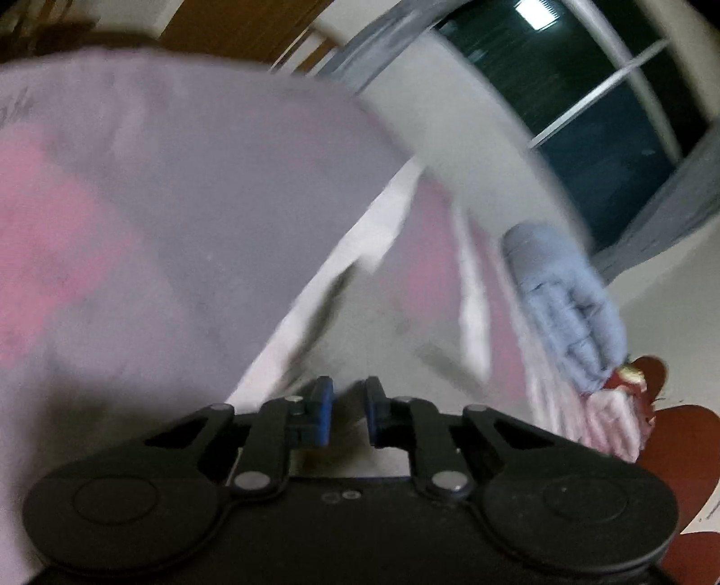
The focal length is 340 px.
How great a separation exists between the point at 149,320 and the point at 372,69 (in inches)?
61.77

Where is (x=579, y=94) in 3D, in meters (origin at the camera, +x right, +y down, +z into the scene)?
(1.208, -1.103, 1.220)

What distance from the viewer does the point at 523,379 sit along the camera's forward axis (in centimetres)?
49.5

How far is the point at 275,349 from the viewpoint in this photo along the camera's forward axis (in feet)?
0.585

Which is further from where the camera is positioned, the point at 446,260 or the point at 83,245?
the point at 446,260

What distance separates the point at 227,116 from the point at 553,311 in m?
0.948

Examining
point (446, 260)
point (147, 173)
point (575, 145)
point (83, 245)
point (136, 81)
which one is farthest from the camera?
point (575, 145)

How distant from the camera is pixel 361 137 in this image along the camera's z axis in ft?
2.048

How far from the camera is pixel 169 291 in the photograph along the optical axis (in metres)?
0.148

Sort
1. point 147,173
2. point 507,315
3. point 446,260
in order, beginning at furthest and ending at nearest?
point 507,315 → point 446,260 → point 147,173

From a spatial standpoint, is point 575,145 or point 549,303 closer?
point 549,303

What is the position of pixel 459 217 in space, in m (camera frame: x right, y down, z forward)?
(0.299, -0.237, 0.893)

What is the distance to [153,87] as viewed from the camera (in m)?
0.220

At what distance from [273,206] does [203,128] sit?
102 millimetres

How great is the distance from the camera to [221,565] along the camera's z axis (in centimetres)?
3.6

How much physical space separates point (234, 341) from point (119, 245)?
0.079 m

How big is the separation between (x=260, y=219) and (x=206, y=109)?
150 mm

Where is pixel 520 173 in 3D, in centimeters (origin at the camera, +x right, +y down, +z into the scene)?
(86.8, -66.1, 149.5)

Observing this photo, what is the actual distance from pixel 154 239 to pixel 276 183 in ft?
0.485

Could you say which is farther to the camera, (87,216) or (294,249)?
(294,249)

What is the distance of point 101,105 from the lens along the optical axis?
6.42 inches

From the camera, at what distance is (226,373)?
0.148 meters

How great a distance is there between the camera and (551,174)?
146.4cm
